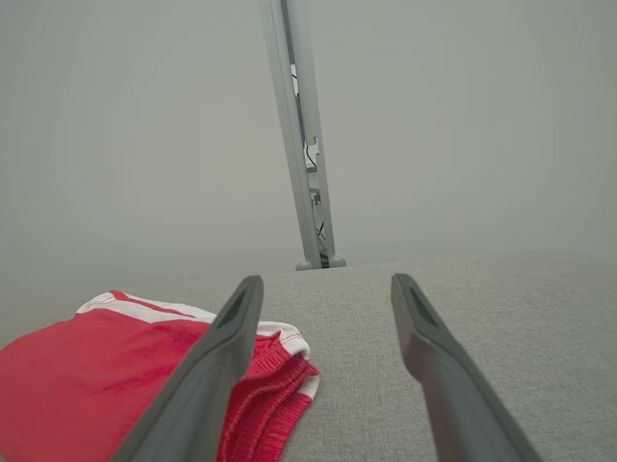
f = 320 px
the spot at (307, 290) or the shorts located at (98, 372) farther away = spot at (307, 290)
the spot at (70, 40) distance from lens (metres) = 0.61
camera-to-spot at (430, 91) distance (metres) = 0.60
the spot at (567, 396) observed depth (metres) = 0.19
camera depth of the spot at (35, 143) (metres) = 0.67
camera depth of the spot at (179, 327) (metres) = 0.26
